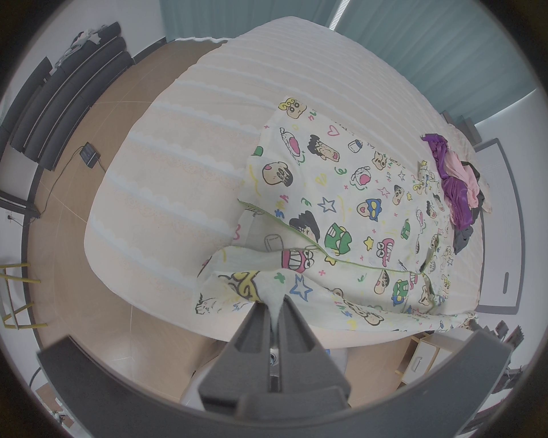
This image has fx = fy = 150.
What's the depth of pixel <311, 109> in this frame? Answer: ~9.0 in
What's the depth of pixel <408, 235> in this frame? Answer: ~9.6 in
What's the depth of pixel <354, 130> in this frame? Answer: ~10.2 in
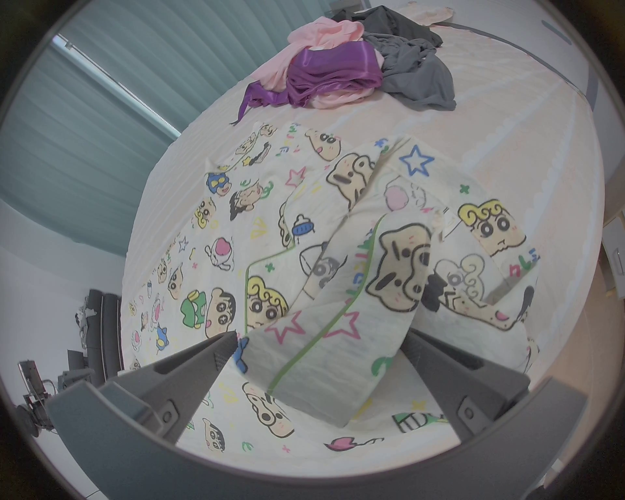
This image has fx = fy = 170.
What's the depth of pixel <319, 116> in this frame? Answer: ~8.2 in
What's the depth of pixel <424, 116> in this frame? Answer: ~5.5 in
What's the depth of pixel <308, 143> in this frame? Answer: ~6.4 in
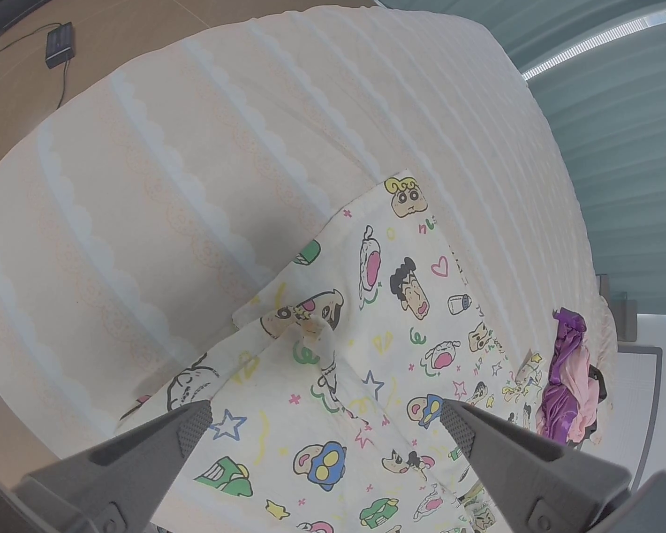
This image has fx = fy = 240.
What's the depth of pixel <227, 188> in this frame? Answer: ~6.6 in
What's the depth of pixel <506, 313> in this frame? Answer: ~12.9 in
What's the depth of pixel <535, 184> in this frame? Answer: ~18.8 in
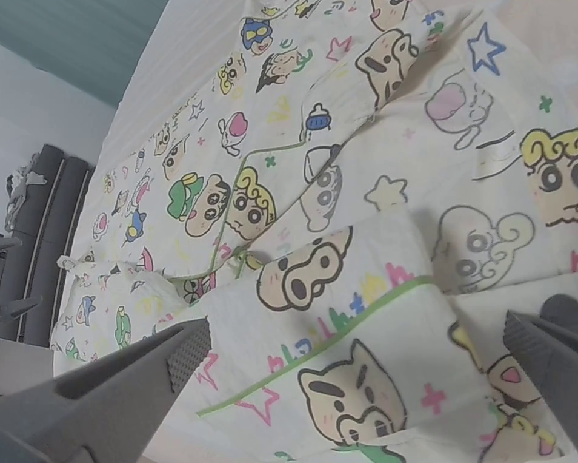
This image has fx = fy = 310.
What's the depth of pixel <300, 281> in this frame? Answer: ~5.1 in
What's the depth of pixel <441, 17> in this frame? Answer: ~4.6 in
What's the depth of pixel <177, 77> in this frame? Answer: ~18.8 in
